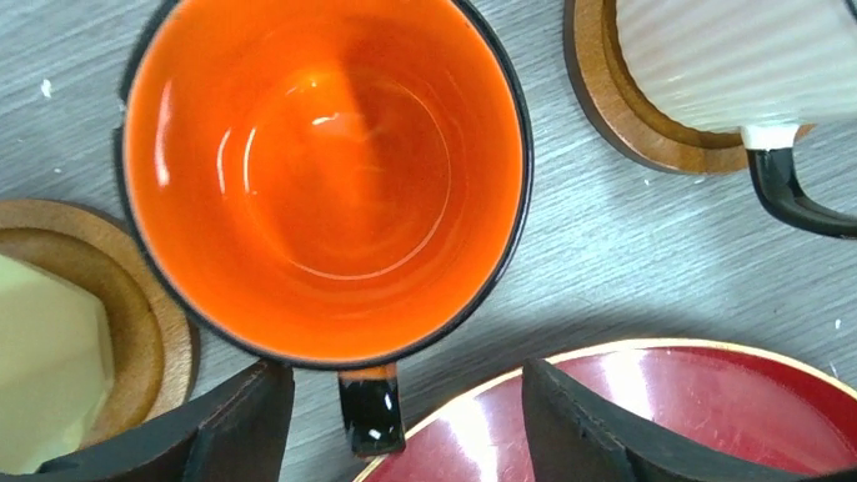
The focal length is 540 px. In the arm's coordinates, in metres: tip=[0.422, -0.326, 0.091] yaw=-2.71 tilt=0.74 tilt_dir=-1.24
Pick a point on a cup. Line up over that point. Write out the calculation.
Cup: at (751, 68)
Going straight down, the gripper lands at: (405, 367)
Offset right in the image ≈ 0.088 m
Offset up in the image ≈ 0.078 m
Image right, in the arm's axes = (cos(yaw), sin(yaw)) = (cos(-2.71), sin(-2.71)) = (-0.908, -0.418)
Image up, in the arm's axes = (-sin(yaw), cos(yaw)) = (0.418, -0.908)
Move = offset right × image right + offset up × image up = 0.088 × (-0.908, -0.418) + 0.078 × (0.418, -0.908) = (-0.047, -0.108) m
Target = tip + move = (0.422, -0.326) + (-0.047, -0.108) = (0.375, -0.434) m
Distance to move = √((-0.047)² + (-0.108)²) = 0.118 m
Lined up before moving (within 0.02 m)? 0.118 ≥ 0.02, so no
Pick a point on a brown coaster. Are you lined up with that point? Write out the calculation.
Brown coaster: at (45, 231)
Going straight down, the gripper lands at: (405, 367)
Offset right in the image ≈ -0.124 m
Offset up in the image ≈ 0.039 m
Image right, in the arm's axes = (cos(yaw), sin(yaw)) = (cos(-2.71), sin(-2.71)) = (-0.908, -0.418)
Image up, in the arm's axes = (-sin(yaw), cos(yaw)) = (0.418, -0.908)
Move = offset right × image right + offset up × image up = -0.124 × (-0.908, -0.418) + 0.039 × (0.418, -0.908) = (0.129, 0.016) m
Target = tip + move = (0.422, -0.326) + (0.129, 0.016) = (0.551, -0.310) m
Distance to move = √(0.129² + 0.016²) = 0.130 m
Lined up (within 0.02 m)? 0.130 ≥ 0.02, so no
